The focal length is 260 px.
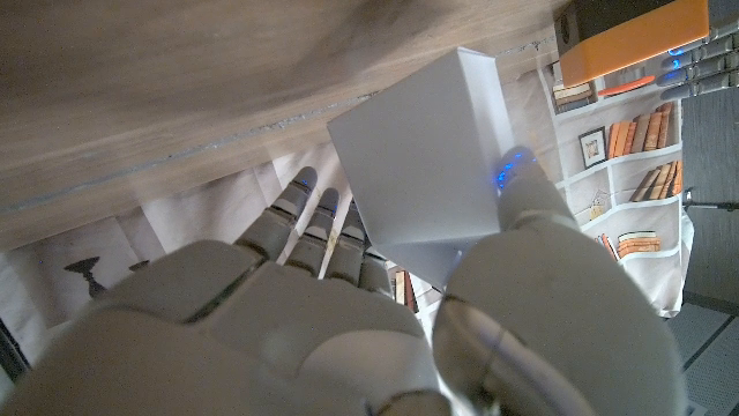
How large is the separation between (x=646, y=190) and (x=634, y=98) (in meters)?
0.249

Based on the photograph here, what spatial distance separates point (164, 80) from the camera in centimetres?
11.5

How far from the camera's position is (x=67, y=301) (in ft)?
1.369

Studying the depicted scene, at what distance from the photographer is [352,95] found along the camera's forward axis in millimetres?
253

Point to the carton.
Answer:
[433, 162]

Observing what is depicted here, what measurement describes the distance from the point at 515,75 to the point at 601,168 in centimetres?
41.2

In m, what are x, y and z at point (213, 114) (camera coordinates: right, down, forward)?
(-0.107, -0.063, 0.172)

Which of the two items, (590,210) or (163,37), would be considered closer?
(163,37)

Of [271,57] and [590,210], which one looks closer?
[271,57]

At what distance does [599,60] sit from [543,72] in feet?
1.966

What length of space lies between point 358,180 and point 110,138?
145 millimetres

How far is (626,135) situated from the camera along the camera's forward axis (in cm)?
75.9

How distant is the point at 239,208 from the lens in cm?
48.7

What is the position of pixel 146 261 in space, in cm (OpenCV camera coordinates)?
(-39.5, 7.1, 44.8)

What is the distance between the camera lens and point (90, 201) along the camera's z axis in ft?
0.911

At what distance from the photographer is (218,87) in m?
0.138

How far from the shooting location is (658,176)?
29.39 inches

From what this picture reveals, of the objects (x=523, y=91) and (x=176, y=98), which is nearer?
(x=176, y=98)
